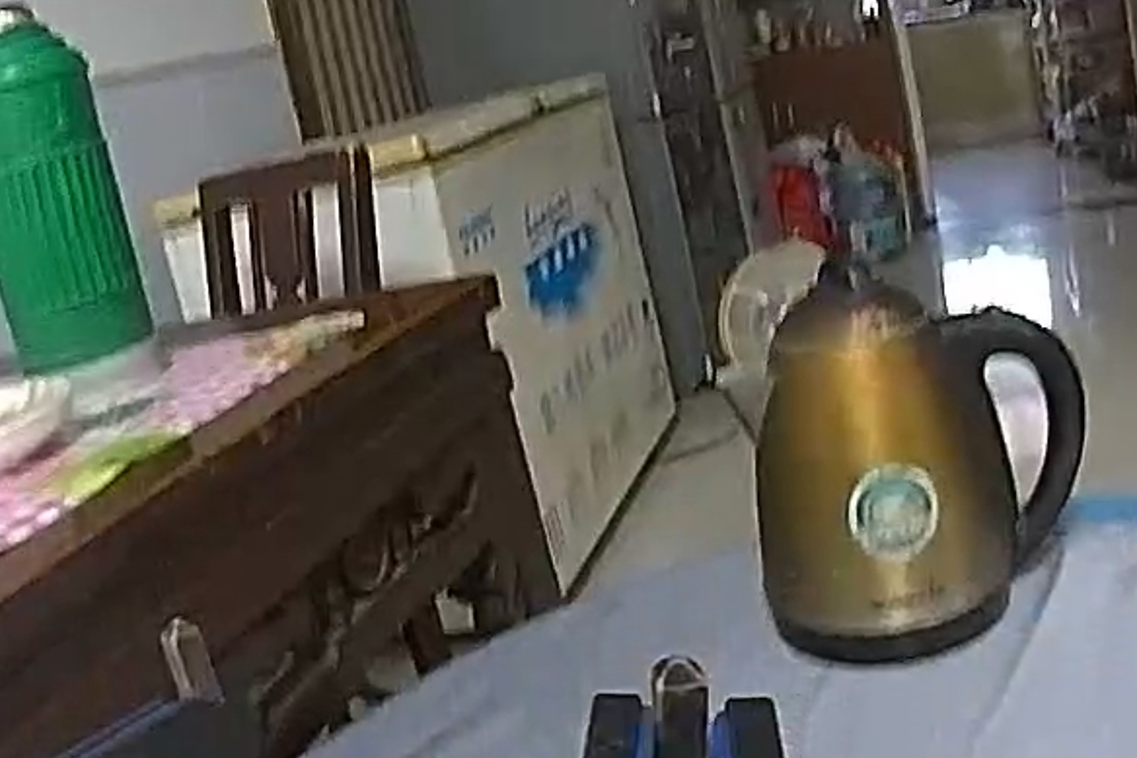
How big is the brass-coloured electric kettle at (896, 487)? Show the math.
Real span: about 21.3 cm
Edge pixels: (839, 659), (954, 316)
Span in pixels = sqrt((954 - 839)^2 + (659 - 316)^2) = 362 px
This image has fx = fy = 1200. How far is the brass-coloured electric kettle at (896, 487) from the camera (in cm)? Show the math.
Distance from the camera = focal length * real span / span in pixels = 1200 * 21.3 / 362 = 70.6 cm
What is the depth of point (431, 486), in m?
0.957
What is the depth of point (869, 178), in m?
4.249
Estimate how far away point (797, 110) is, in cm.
455.1
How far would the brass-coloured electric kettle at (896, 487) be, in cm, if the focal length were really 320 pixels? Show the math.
Distance from the camera = focal length * real span / span in pixels = 320 * 21.3 / 362 = 18.8 cm
